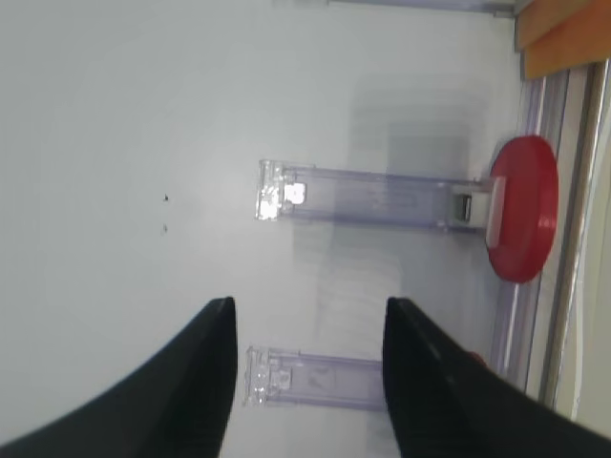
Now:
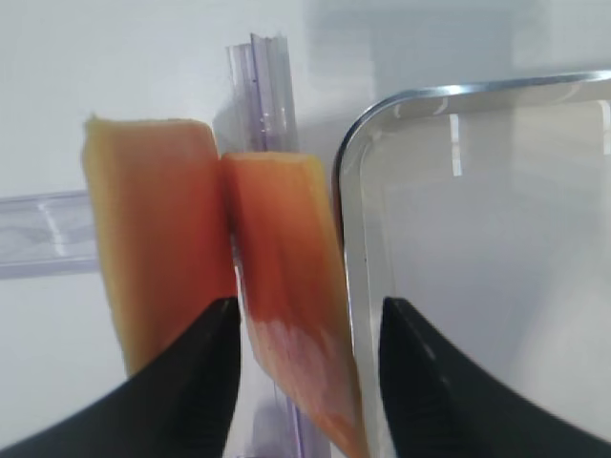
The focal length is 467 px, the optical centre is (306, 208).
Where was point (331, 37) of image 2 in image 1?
out of view
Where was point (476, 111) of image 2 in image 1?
out of view
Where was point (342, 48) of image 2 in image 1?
out of view
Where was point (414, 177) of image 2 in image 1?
out of view
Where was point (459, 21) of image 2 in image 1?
out of view
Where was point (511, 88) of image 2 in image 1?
out of view
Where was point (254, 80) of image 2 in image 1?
out of view
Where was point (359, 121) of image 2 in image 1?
out of view
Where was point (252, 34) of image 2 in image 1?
out of view
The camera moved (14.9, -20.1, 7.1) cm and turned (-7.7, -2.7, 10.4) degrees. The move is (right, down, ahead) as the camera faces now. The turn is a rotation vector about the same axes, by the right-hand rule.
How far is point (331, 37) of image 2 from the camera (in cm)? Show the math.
In image 1: out of view, so can't triangulate
Depth by eye ≈ 17.5 cm
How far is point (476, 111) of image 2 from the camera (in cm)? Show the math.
In image 1: out of view, so can't triangulate
Depth by eye ≈ 18.1 cm
